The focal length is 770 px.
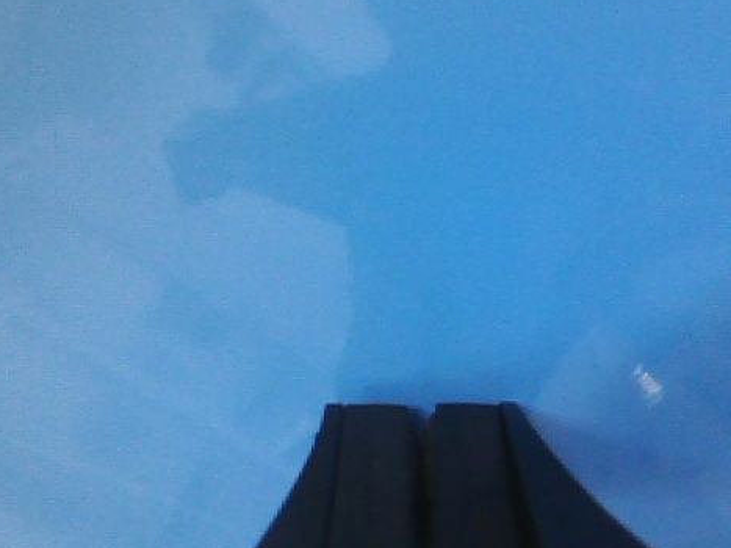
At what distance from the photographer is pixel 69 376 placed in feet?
0.40

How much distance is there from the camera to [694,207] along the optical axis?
101mm

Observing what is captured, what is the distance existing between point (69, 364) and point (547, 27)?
0.09 metres

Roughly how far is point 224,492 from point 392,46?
7.3cm

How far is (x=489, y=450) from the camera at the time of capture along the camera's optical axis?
0.10m

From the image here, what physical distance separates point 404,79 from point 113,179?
43 mm

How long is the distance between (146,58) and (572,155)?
0.06 metres

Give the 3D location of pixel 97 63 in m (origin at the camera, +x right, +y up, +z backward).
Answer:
(-0.035, 0.028, -0.105)

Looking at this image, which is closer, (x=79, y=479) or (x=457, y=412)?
(x=457, y=412)

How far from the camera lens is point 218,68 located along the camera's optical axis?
10.3cm

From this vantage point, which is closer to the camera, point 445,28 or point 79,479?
point 445,28

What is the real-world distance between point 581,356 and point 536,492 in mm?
30

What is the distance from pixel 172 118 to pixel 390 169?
3.0 cm

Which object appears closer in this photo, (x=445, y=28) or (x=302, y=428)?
(x=445, y=28)

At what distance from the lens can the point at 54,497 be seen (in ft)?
0.43

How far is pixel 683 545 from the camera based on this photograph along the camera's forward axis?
118mm

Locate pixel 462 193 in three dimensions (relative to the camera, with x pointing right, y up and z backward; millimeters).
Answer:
(13, 11, -105)

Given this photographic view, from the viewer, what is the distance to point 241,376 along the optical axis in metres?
0.12

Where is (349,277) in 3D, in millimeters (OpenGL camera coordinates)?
(-2, -1, -111)

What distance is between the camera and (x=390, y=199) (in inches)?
4.19

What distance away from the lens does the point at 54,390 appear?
0.405 ft
